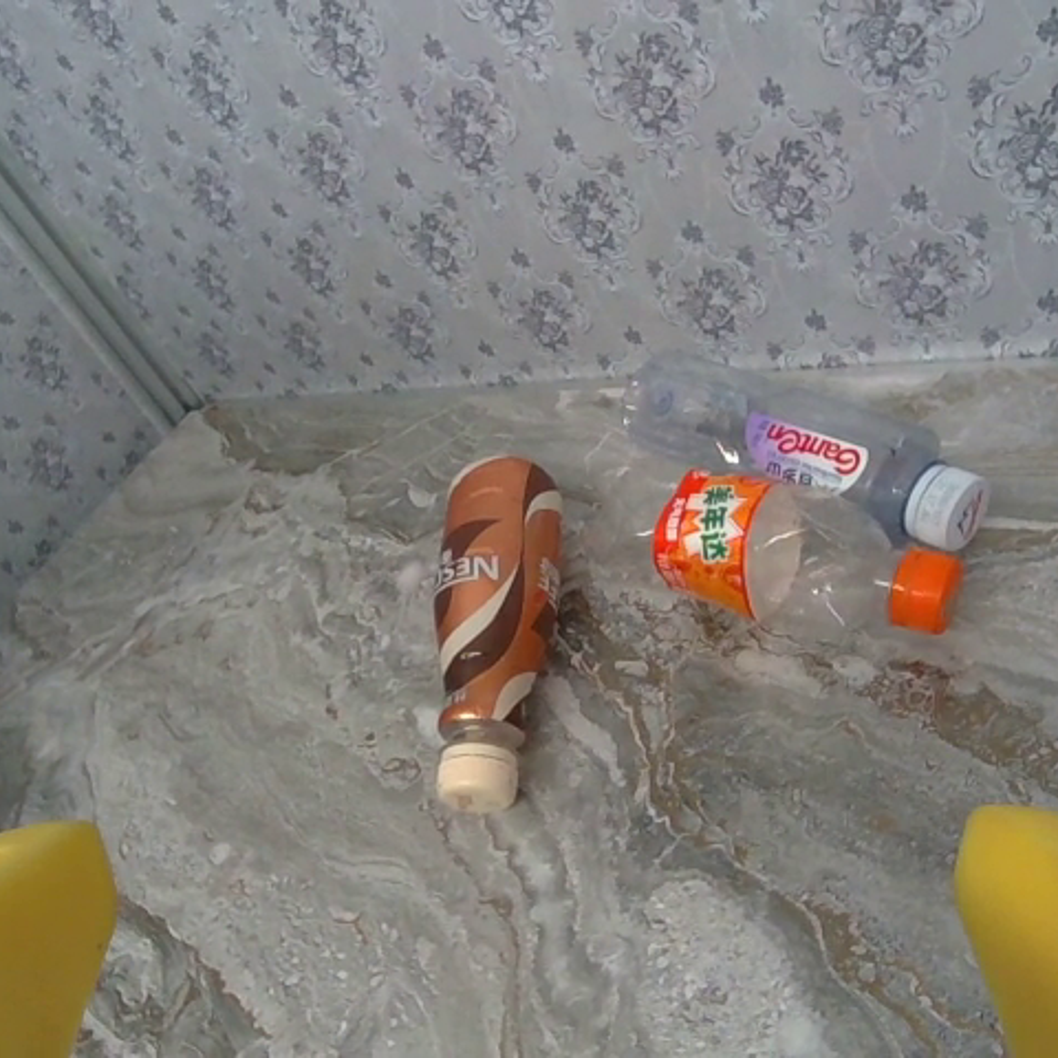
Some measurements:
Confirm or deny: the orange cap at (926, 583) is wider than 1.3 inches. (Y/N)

N

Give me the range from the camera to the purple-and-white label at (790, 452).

approximately 14.5 inches

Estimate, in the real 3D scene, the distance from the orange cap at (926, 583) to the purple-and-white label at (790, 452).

approximately 3.4 inches

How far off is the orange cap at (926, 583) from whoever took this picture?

approximately 12.1 inches

